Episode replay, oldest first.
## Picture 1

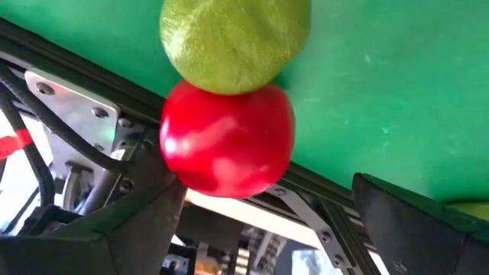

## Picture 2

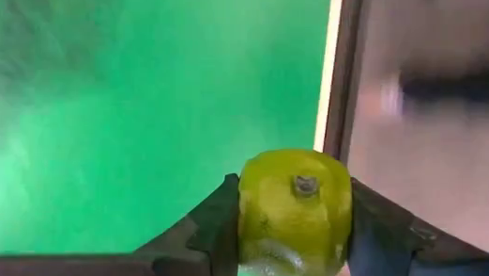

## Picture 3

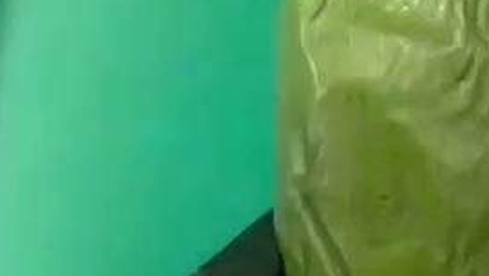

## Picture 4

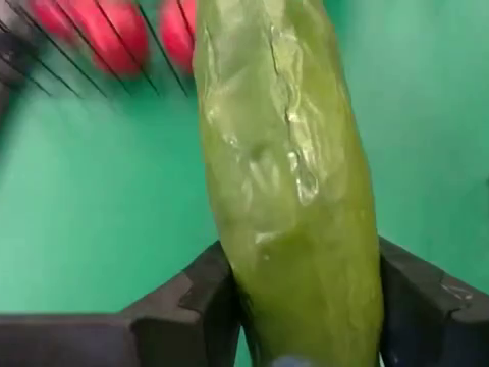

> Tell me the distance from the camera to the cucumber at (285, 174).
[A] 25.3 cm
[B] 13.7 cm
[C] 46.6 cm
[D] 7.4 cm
D
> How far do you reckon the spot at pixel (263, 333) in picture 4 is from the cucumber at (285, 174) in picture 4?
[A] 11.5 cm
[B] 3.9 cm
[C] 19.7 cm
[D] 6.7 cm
B
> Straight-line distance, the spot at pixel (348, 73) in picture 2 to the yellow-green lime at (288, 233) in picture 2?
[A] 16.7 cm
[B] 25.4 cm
A
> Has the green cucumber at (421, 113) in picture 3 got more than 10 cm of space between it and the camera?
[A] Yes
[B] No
B
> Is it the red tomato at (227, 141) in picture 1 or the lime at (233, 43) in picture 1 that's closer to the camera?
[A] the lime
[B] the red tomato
A
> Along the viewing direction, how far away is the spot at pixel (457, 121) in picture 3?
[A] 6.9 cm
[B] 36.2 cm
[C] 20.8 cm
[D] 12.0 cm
A
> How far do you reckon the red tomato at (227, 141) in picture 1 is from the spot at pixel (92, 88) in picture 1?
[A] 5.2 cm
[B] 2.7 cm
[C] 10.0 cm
C
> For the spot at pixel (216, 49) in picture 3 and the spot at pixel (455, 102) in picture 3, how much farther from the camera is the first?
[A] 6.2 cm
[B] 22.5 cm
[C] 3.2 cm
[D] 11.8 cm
B
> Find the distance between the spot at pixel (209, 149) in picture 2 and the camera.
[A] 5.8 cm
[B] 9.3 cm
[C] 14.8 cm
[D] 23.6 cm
D
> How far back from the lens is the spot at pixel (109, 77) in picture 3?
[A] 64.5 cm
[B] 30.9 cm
B
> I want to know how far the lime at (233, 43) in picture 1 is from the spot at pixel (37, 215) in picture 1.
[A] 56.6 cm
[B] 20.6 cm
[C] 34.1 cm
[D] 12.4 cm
D
